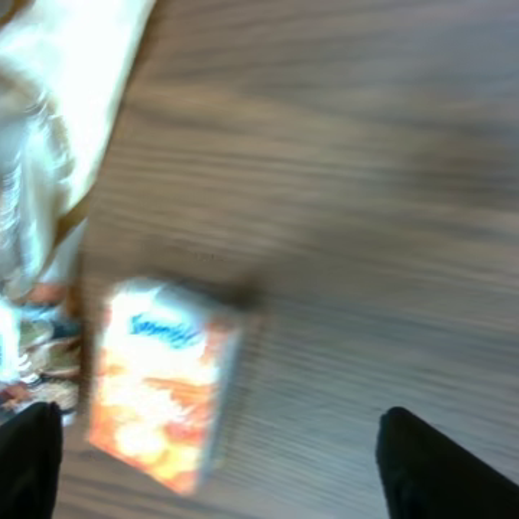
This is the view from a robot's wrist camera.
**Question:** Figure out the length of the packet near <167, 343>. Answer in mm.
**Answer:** approx. 77 mm

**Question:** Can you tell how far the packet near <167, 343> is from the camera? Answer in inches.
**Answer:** approx. 6.7 in

